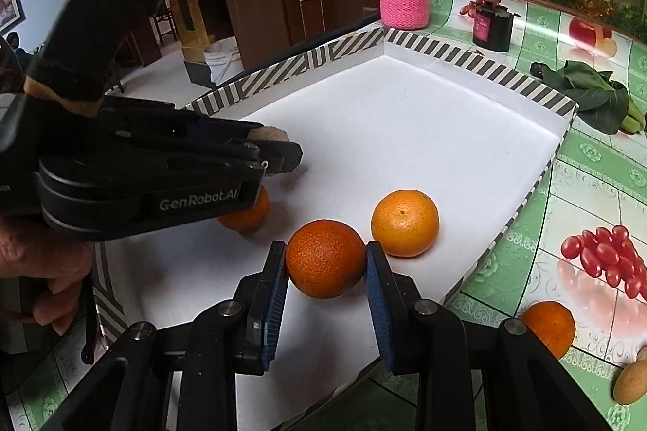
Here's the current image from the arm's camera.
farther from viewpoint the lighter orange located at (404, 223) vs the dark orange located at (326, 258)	lighter orange
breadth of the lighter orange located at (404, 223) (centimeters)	3.3
